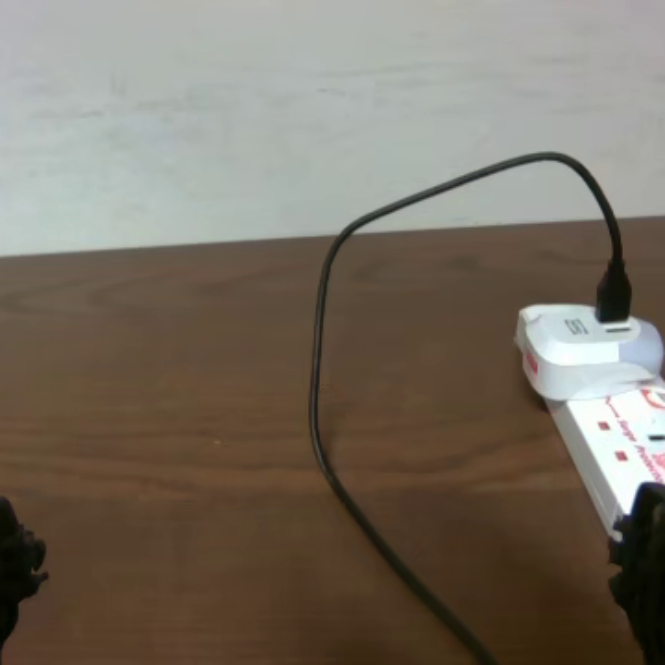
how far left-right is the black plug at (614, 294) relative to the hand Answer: 6.5 in to the right
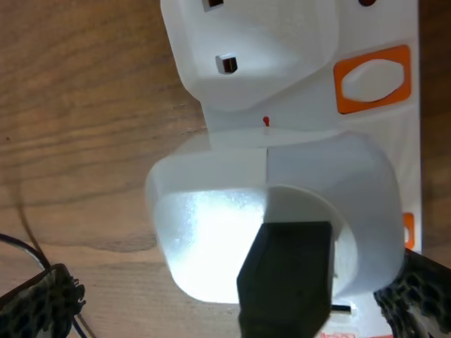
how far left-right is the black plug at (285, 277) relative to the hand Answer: 0.5 in to the right
